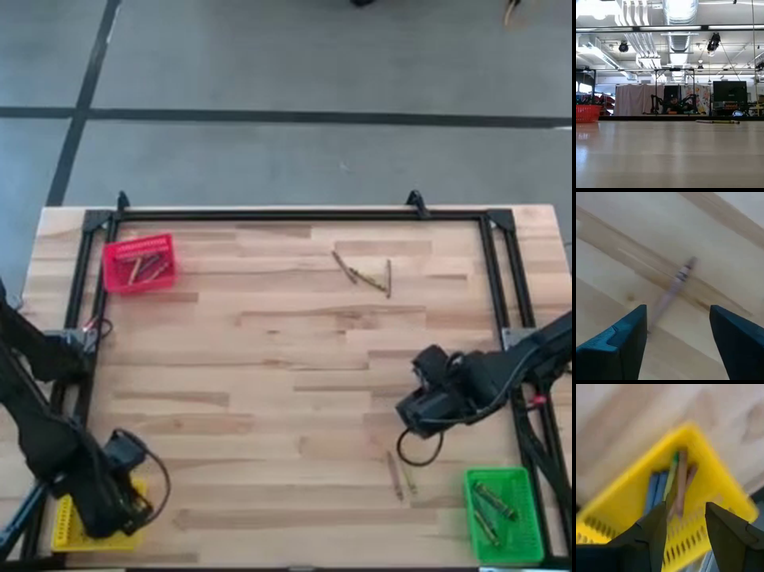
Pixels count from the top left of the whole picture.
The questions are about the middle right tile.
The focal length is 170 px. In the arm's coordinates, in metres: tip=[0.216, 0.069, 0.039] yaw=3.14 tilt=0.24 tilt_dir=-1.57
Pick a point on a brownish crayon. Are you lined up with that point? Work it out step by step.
Brownish crayon: at (675, 286)
Where the gripper would land: (677, 298)
Gap right in the picture ≈ -0.002 m
Gap up in the picture ≈ 0.012 m
Picture right, in the arm's axes = (cos(yaw), sin(yaw)) = (cos(3.14), sin(3.14)) = (-1.000, 0.002)
Picture up, in the arm's axes = (-sin(yaw), cos(yaw)) = (-0.002, -1.000)
Move = gap right * picture right + gap up * picture up = -0.002 * (-1.000, 0.002) + 0.012 * (-0.002, -1.000) = (0.002, -0.012) m
New position = tip + move = (0.216, 0.069) + (0.002, -0.012) = (0.218, 0.057) m
Distance to move = sqrt(0.002^2 + (-0.012)^2) = 0.012 m
Lined up (within 0.02 m)? 0.012 < 0.02, so yes
